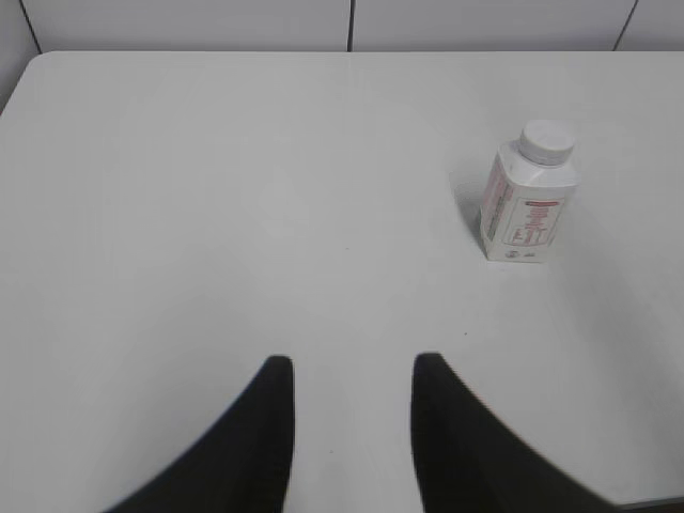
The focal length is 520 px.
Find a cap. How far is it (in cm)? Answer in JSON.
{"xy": [546, 141], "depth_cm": 36.0}
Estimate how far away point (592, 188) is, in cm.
47.8
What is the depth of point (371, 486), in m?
0.29
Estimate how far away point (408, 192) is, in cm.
45.9
